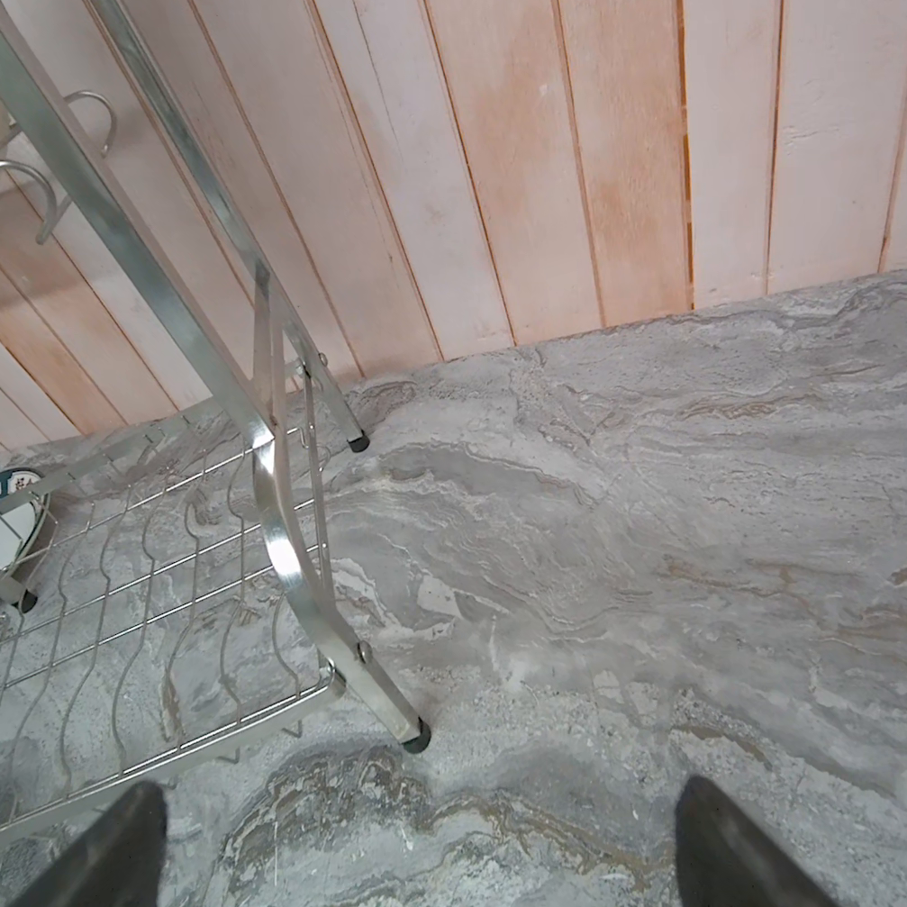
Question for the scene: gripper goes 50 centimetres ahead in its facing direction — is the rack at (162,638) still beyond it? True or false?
False.
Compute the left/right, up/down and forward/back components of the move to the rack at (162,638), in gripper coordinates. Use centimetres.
left 19.4 / down 21.1 / forward 28.0
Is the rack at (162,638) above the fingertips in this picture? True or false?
True.
